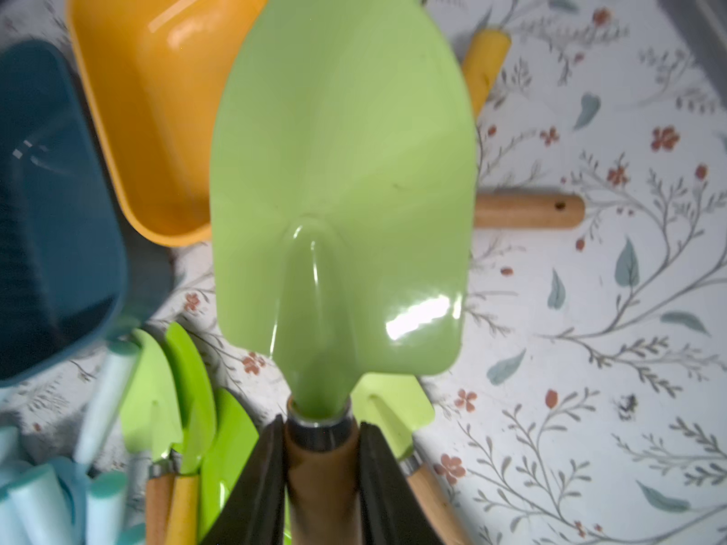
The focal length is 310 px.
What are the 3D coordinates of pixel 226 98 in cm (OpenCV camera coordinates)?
(-3.5, -4.1, 7.4)

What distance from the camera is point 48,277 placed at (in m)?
0.263

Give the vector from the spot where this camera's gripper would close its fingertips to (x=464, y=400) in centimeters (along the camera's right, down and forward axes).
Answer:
(8.2, 3.6, 13.5)

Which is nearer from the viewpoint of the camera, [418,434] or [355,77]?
[355,77]

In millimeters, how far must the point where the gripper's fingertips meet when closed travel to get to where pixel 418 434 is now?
156

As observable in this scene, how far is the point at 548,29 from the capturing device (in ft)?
0.813

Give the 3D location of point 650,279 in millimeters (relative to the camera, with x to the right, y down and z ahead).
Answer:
(189, 4, 229)

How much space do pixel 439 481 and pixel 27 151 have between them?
472mm

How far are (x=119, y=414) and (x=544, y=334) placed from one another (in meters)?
0.348

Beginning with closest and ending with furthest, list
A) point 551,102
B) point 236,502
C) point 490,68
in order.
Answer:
point 236,502 < point 490,68 < point 551,102

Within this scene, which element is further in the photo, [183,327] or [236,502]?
[183,327]

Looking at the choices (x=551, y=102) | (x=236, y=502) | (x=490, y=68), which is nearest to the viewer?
(x=236, y=502)

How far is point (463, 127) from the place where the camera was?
0.069m

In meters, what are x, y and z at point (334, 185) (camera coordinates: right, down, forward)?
(-0.007, -0.019, 0.072)

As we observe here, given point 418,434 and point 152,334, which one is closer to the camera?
point 418,434

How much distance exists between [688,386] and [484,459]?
0.134m

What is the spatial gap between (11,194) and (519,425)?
495 mm

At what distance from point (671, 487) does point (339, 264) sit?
0.276 meters

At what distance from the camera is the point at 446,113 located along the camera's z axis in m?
0.069

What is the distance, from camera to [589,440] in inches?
8.82

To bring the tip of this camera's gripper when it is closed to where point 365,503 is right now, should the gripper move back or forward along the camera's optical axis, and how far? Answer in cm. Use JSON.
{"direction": "back", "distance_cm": 2.5}

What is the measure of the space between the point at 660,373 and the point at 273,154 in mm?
275

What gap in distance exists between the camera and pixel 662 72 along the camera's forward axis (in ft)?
0.785

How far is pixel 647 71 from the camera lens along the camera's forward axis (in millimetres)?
240

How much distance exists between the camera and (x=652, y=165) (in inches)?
9.24

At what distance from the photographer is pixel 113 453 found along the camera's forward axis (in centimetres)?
24.7

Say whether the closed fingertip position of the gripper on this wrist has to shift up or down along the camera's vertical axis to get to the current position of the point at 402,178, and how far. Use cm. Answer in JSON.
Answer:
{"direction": "up", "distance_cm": 6.9}
